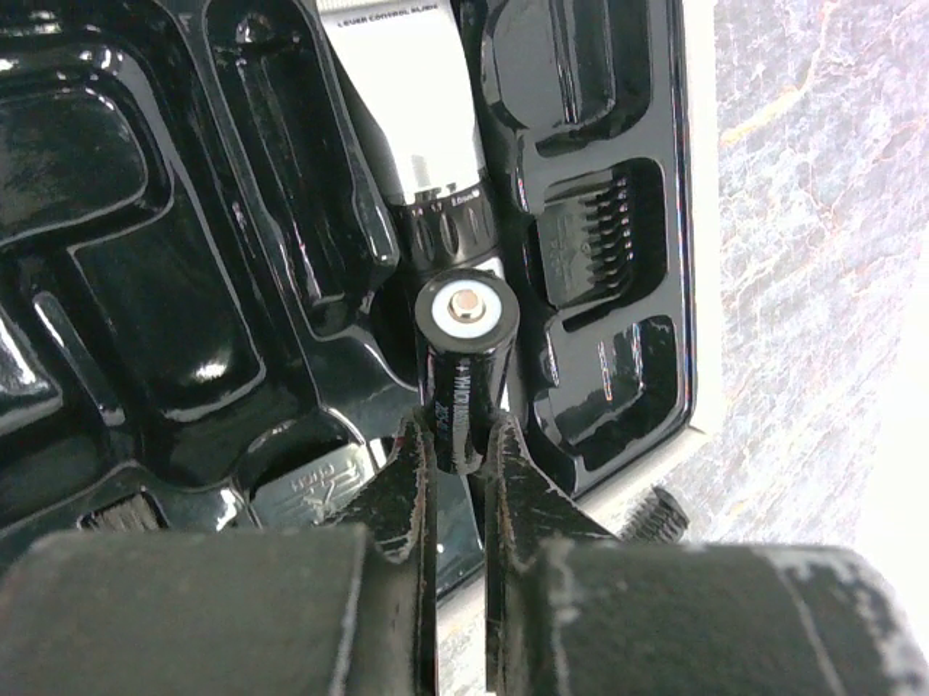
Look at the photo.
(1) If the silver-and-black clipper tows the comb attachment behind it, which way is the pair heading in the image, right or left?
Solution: Left
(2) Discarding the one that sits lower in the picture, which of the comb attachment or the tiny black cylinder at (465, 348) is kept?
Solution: The comb attachment
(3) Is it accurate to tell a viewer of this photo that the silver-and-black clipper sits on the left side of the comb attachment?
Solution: Yes
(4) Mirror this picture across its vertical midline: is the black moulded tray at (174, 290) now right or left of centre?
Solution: Right
